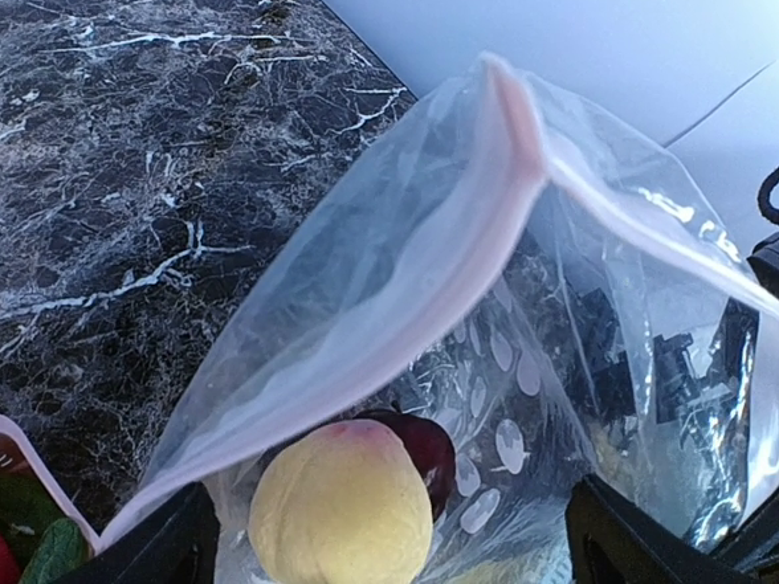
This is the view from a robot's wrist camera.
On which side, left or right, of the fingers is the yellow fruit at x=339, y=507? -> Left.
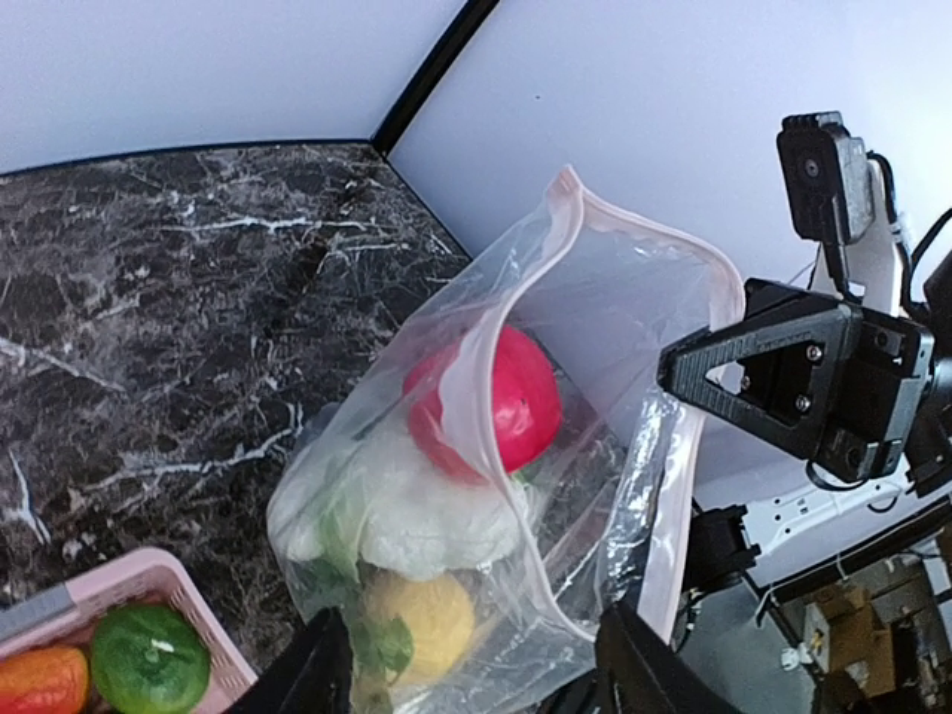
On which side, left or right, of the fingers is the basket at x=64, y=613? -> Left.
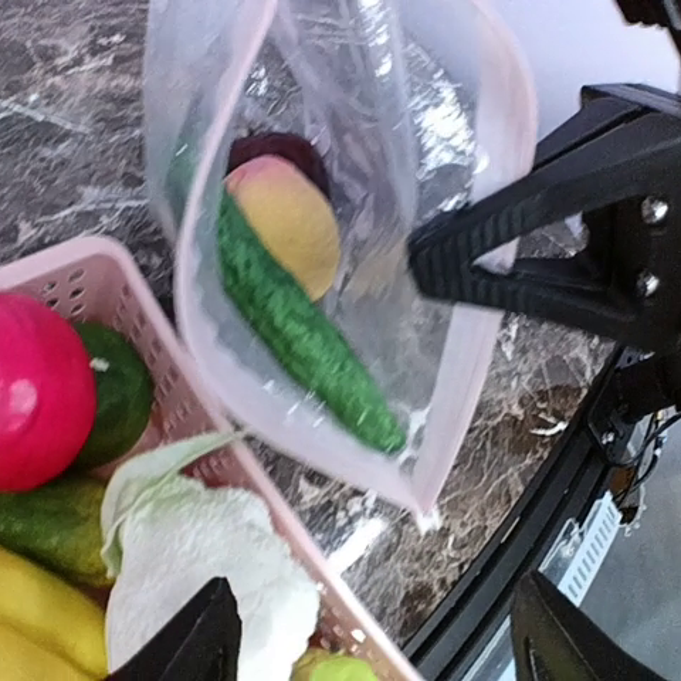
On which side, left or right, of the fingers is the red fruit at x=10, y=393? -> Left.
